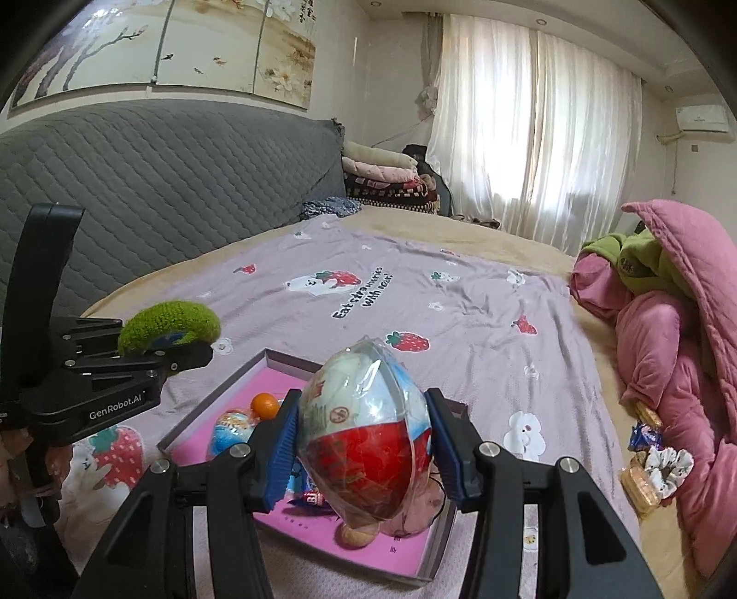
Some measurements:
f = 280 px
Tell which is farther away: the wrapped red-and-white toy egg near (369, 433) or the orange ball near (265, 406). The orange ball, by depth.
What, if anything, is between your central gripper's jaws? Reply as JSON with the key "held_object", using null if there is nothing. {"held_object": "red-and-white egg-shaped item in clear plastic wrap"}
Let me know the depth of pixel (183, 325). Close to 13.9 centimeters.
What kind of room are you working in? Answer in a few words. A bedroom
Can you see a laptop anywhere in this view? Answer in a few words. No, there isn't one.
